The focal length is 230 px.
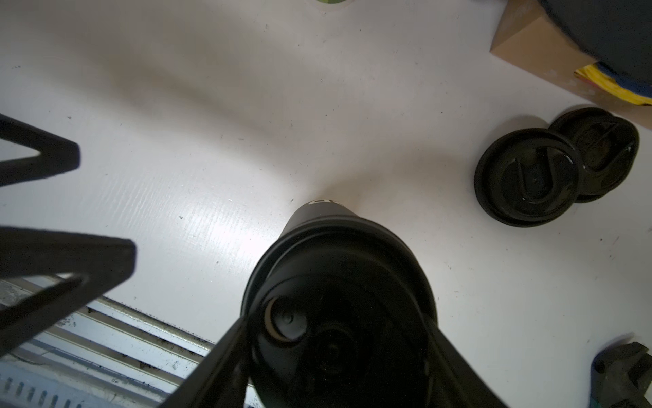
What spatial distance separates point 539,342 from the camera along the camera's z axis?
25.8 cm

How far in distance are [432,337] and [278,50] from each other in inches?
9.11

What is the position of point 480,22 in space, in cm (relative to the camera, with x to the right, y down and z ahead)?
(13.9, -15.7, 21.8)

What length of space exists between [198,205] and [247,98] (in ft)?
0.347

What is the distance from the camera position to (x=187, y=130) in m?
0.212

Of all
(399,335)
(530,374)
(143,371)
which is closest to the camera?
(399,335)

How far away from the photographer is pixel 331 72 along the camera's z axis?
214mm

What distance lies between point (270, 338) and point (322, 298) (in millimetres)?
24

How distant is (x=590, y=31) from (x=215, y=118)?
0.298 metres

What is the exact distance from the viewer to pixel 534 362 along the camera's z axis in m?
0.260

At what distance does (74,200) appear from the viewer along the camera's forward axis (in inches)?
8.36

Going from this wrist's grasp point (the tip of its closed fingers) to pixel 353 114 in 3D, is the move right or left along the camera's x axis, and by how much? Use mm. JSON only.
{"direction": "right", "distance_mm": 20}

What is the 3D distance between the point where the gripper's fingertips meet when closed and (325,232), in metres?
0.037

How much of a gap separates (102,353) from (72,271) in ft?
0.808

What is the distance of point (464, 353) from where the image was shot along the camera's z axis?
0.831ft

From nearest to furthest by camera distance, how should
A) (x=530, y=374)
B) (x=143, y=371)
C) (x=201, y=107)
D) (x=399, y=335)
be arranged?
(x=399, y=335)
(x=201, y=107)
(x=143, y=371)
(x=530, y=374)

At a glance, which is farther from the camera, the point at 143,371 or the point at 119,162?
the point at 143,371

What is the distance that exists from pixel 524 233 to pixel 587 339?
147mm

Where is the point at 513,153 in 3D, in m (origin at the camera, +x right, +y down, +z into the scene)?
(0.160, -0.038, 0.204)

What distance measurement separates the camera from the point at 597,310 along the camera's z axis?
258mm

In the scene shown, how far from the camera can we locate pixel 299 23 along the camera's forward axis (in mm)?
208

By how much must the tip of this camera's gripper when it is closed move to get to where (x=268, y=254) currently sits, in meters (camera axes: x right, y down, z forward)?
(-0.028, -0.027, 0.007)

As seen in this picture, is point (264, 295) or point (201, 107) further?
point (201, 107)

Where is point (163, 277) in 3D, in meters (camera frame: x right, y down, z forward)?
(-0.168, 0.074, 0.225)

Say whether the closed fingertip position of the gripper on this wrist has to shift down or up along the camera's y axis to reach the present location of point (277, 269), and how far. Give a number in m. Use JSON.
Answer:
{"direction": "up", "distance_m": 0.025}

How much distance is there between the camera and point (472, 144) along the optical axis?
0.229 m

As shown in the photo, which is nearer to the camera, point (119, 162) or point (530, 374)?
point (119, 162)
